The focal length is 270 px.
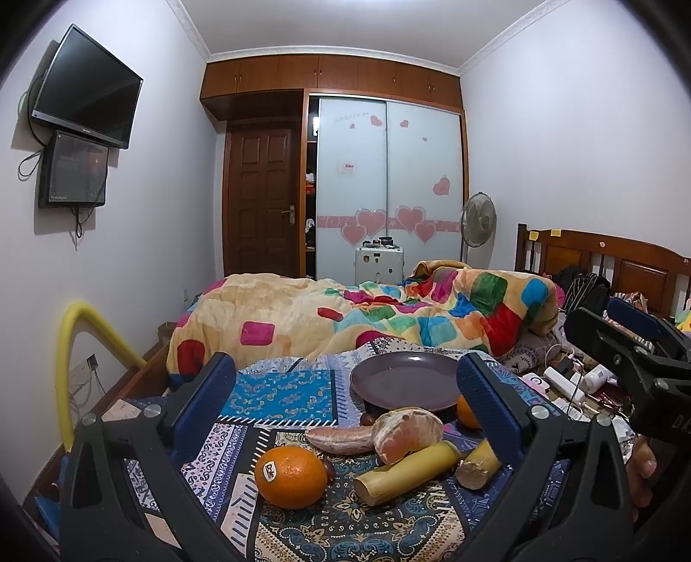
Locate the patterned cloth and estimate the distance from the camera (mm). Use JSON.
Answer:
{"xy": [281, 389], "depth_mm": 386}

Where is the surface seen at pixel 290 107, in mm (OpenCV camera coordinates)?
(-560, -1712, 2220)

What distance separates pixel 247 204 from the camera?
8.574ft

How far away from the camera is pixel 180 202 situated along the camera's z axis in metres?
1.77

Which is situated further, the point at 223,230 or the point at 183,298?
the point at 223,230

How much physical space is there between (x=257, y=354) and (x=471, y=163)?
241.8cm

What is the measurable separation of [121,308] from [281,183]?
2.03m

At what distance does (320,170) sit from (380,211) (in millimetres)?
619

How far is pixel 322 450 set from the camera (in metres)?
0.26

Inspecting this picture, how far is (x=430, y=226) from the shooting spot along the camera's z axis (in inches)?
89.37

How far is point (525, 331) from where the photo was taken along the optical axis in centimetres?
67.2

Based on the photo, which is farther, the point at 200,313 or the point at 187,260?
the point at 187,260

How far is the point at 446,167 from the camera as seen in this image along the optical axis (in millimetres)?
2186

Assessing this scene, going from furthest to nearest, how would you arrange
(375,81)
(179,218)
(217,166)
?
(217,166)
(375,81)
(179,218)

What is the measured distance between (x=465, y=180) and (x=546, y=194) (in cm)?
102.7

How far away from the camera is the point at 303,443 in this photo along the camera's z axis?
0.27m

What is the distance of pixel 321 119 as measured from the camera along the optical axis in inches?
79.11

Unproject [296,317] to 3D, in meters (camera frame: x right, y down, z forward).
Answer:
(-0.144, 0.111, 0.746)
